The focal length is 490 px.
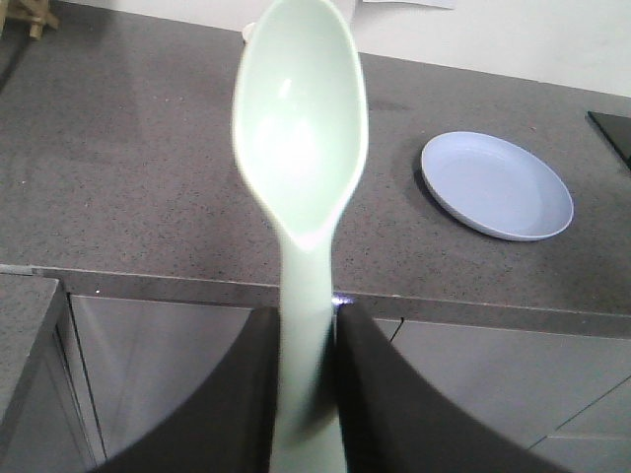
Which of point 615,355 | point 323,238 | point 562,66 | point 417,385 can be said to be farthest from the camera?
point 562,66

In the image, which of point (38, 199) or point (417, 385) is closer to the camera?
point (417, 385)

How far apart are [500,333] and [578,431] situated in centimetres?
43.6

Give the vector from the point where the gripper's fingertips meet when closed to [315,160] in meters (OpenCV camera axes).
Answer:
(0.002, -0.046, 0.018)

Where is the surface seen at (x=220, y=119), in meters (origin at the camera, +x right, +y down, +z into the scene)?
(-0.132, -0.144, 0.726)

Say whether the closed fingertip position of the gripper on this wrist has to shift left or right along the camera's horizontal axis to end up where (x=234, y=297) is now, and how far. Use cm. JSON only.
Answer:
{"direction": "left", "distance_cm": 8.4}

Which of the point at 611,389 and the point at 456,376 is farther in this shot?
the point at 611,389

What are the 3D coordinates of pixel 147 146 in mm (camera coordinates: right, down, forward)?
(-217, -94, 654)

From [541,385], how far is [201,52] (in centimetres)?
77.7

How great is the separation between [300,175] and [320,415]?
0.06 m

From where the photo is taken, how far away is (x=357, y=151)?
0.14 m

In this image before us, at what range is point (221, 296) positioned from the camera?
1.777 ft

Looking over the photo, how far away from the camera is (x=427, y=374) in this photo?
2.312 feet

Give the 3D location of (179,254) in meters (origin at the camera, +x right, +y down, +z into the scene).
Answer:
(-0.143, 0.043, 0.539)

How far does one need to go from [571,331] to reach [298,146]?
62.0 cm

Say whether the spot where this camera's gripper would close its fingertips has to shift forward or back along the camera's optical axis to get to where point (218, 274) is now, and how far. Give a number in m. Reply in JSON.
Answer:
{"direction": "forward", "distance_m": 0.409}

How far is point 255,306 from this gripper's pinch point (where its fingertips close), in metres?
0.46

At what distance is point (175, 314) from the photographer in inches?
22.48

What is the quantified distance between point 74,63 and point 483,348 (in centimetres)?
73.5

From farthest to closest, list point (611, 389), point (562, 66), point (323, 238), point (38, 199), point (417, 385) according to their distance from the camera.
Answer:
1. point (562, 66)
2. point (611, 389)
3. point (38, 199)
4. point (323, 238)
5. point (417, 385)

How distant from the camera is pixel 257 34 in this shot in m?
0.14

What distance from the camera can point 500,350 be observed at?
2.163ft

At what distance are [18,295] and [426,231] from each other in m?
0.47

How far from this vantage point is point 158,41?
850 millimetres

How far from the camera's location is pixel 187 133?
0.69 m

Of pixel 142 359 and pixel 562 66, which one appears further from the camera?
pixel 562 66

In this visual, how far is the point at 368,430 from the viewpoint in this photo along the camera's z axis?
0.255 ft
